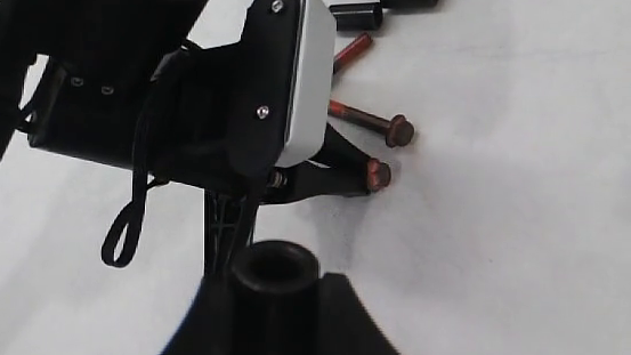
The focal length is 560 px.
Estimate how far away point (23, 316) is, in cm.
46.9
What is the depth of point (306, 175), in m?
0.28
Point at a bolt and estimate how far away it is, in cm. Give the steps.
Location: (398, 131)
Edge pixels: (344, 120), (414, 135)
Apparent span = sqrt((414 - 344)**2 + (135 - 120)**2) = 72 px
Physical span ~ 4.6 cm
Depth = focal length * physical span / apparent span = 560 * 4.6 / 72 = 35.8 cm
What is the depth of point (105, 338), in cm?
42.0
